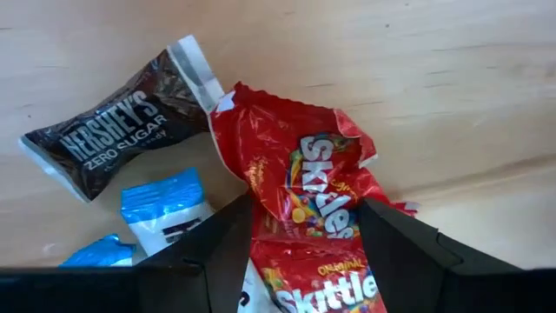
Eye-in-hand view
Input: Give the two-axis move, ignoring depth, that centers the gripper on the light blue packet @ (165, 204). Measure in millimetres.
Output: 51 millimeters left and 6 millimeters up.
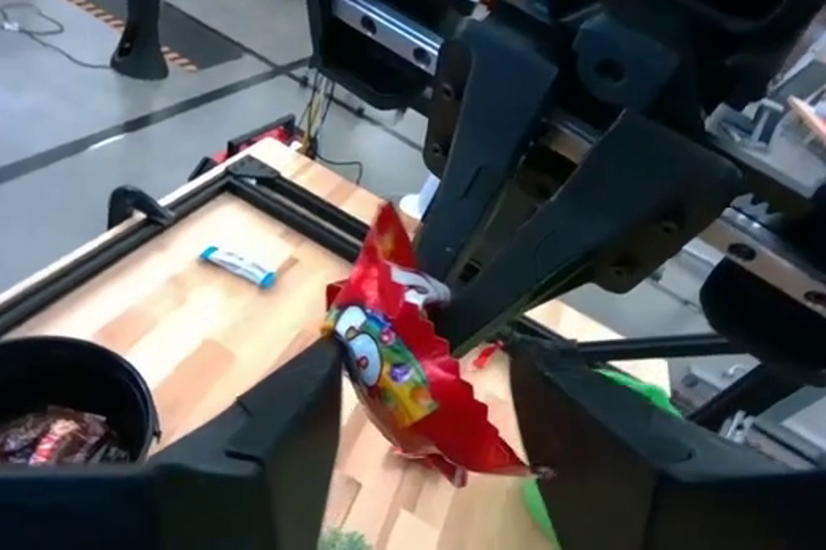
Input: Give the two-axis move, ignoring depth, that centers the gripper on the black bucket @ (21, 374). Measure in millimetres.
Output: 276 millimeters left and 145 millimeters down.
